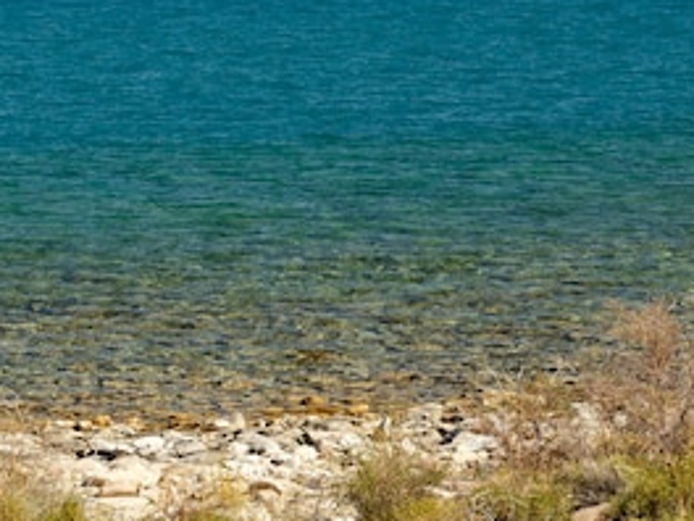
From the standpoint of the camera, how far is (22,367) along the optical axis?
16075 millimetres

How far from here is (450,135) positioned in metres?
29.3

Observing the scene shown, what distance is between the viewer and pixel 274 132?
29.3 meters

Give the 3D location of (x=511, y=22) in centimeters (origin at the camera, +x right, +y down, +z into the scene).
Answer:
(451, -657, 4679)

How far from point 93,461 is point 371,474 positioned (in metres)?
3.07

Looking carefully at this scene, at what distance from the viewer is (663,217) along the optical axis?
23.1 metres

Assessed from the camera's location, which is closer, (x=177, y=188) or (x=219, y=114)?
(x=177, y=188)

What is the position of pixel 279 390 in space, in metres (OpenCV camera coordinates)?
(-0.63, 1.22, 15.75)

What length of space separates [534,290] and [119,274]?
473cm

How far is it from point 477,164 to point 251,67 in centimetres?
1226

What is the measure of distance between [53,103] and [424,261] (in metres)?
13.9

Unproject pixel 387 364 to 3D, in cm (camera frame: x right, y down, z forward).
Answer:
(39, 101, 1650)

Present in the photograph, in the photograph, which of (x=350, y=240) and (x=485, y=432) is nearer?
(x=485, y=432)

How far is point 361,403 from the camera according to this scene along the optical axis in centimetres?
1545

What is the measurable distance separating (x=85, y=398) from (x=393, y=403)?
2.83 m

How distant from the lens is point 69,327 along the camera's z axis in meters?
17.3

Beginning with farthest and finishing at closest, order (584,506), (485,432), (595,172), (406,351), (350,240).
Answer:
(595,172)
(350,240)
(406,351)
(485,432)
(584,506)

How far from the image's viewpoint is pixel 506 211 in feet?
75.5

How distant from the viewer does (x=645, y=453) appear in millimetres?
12269

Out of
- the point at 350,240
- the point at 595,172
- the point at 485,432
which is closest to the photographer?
the point at 485,432

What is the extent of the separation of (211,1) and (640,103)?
2001 centimetres

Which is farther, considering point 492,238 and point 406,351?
point 492,238

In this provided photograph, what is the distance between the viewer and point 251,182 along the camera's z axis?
24790 millimetres
